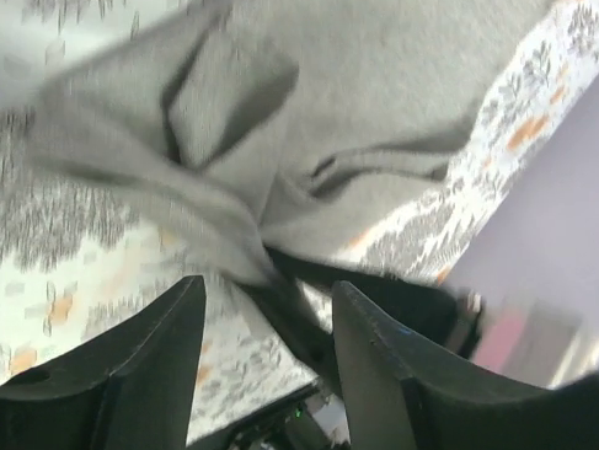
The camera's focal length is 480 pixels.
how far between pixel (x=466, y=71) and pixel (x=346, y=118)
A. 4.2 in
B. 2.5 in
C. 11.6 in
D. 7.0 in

A.

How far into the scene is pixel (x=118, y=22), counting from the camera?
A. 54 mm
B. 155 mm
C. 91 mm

B.

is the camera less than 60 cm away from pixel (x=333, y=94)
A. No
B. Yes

B.

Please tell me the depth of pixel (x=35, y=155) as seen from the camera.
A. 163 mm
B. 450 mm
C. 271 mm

A.

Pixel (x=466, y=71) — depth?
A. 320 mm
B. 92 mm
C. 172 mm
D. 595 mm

A.

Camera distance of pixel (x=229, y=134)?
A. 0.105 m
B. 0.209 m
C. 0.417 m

B.

